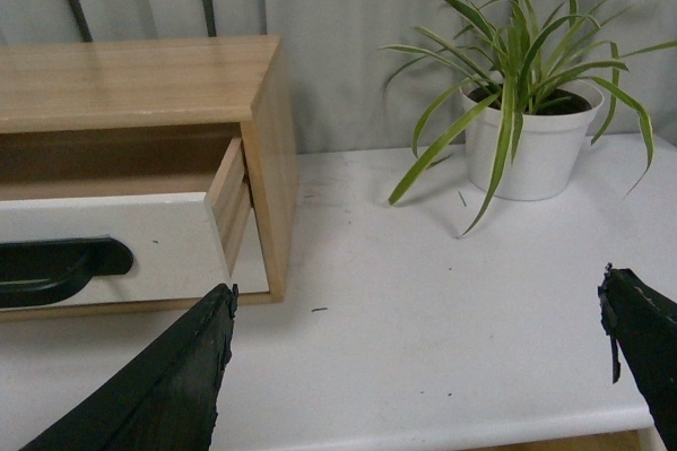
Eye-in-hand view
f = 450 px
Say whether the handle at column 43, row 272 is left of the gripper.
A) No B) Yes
B
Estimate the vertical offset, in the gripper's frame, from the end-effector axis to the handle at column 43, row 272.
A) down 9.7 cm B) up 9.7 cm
A
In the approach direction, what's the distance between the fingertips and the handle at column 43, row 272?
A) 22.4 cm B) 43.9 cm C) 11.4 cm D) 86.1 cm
C
